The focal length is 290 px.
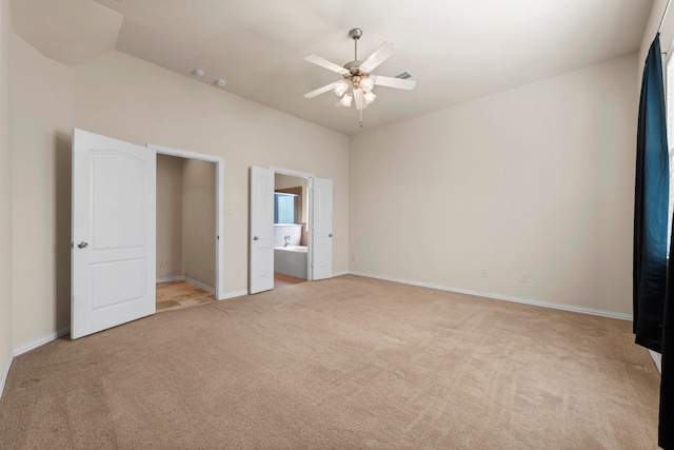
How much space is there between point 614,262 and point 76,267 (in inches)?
237

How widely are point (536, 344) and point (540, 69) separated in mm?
3404

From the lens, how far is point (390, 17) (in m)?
2.79

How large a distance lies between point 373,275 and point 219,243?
3.20m

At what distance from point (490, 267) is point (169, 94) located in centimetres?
527

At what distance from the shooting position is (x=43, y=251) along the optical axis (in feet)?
9.10

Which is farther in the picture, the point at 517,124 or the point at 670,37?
the point at 517,124

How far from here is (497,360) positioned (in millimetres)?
2463

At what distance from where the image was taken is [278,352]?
2600 millimetres

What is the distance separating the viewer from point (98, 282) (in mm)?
2990

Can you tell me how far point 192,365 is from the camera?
2.36 m

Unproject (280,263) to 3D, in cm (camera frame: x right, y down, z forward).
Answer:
(-131, 90, 672)

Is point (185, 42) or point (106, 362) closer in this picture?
point (106, 362)

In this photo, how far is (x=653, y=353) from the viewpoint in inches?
96.5

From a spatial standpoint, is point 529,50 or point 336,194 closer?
point 529,50

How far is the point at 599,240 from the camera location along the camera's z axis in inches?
145

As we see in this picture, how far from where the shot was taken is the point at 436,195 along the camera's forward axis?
17.0 ft

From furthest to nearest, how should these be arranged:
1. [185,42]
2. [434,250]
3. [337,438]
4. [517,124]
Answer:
[434,250]
[517,124]
[185,42]
[337,438]

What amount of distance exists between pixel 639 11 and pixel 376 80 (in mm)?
2521

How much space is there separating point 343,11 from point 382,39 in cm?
60

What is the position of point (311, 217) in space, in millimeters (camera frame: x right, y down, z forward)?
(-511, -146, 5750)

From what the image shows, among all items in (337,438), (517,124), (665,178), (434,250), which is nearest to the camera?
(337,438)

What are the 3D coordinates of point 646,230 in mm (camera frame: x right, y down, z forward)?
(2383, 41, 2236)
